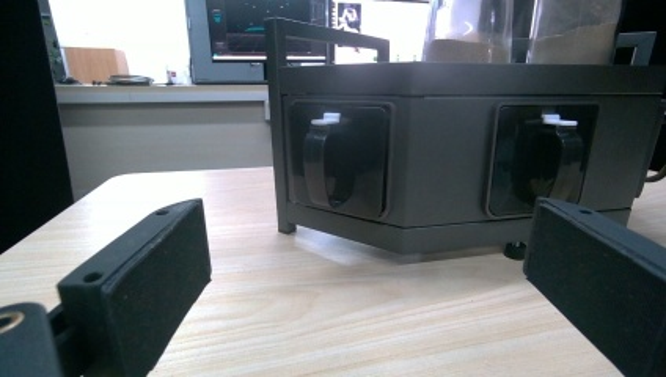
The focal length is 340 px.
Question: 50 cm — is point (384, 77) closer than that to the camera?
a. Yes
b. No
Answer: a

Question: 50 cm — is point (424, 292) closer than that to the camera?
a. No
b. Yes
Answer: b

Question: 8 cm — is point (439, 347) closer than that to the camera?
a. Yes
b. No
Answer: b

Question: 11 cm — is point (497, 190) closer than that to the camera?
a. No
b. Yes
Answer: a

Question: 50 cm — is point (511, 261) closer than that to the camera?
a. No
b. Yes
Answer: b

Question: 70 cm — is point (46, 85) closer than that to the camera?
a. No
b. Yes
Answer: a

